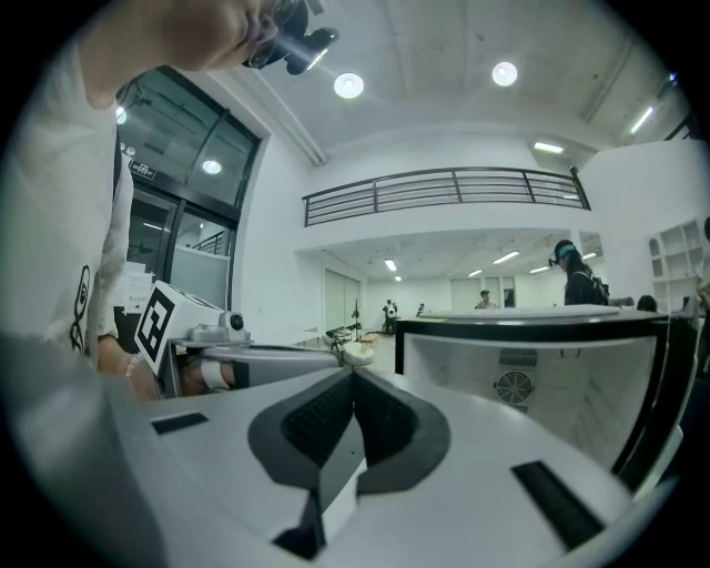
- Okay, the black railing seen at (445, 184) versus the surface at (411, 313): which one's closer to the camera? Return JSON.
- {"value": "black railing seen at (445, 184)"}
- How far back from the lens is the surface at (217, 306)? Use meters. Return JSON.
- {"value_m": 2.02}
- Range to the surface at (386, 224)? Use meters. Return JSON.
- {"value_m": 2.80}
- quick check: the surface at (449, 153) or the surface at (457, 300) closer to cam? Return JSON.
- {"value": "surface at (449, 153)"}
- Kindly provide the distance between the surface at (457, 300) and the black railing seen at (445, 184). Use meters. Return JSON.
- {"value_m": 5.33}
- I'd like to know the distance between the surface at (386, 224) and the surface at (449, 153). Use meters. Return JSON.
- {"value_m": 2.30}
